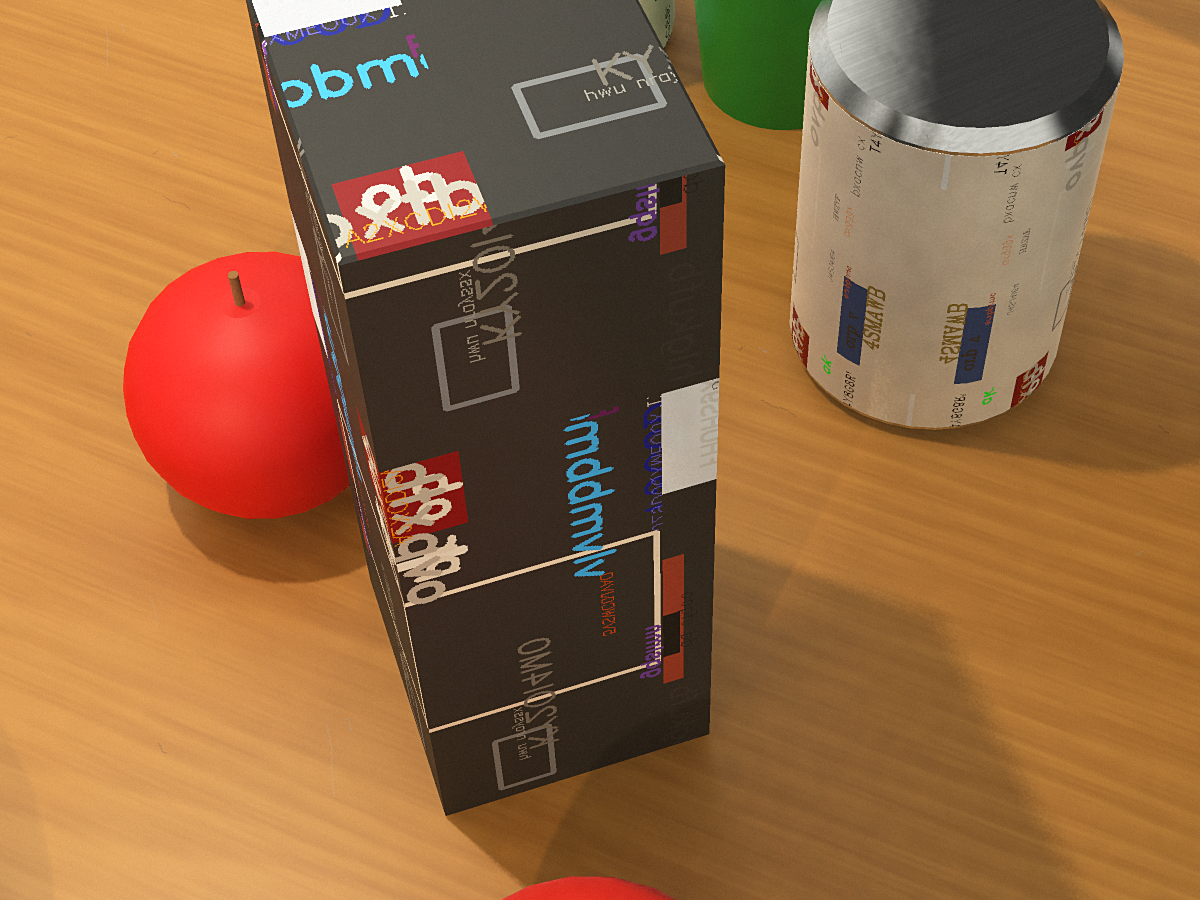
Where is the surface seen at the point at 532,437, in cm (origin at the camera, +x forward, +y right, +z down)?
(37.7, -1.3, -0.2)

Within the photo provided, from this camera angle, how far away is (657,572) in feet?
1.400

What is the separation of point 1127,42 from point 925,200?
19.8 centimetres

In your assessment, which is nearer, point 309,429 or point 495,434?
point 495,434

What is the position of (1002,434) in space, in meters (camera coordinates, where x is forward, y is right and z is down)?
(0.543, 0.108, -0.004)

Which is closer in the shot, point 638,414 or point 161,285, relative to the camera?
point 638,414

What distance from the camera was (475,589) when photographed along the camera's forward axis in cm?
41.0

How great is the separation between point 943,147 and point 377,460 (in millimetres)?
166

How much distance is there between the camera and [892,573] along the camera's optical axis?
0.517 metres

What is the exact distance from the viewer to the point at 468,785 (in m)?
0.471

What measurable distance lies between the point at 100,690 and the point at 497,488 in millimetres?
166

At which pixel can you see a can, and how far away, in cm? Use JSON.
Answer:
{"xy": [945, 198], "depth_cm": 47.1}

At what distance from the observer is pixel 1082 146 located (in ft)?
1.544

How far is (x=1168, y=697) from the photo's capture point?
493 mm

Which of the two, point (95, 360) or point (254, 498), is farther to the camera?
point (95, 360)

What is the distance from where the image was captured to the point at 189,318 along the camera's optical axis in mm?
494

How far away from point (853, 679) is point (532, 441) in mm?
153

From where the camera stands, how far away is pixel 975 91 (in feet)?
1.526
